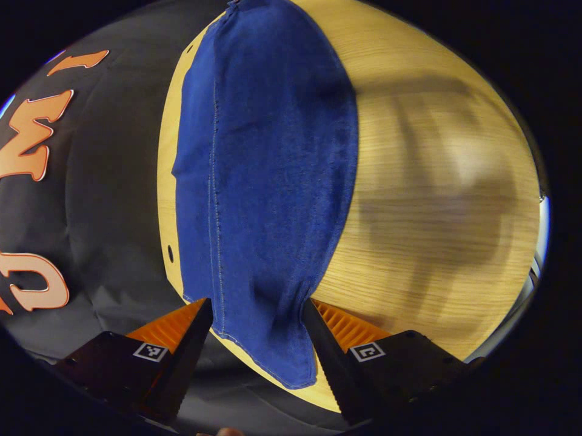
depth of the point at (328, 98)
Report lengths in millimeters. 116 mm
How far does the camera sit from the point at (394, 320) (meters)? 0.105 m
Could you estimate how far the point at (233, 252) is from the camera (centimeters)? 21.4 cm
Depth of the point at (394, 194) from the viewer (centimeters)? 10.5 cm
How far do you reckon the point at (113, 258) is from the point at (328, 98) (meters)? 0.747 m
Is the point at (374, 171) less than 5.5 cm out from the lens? nope
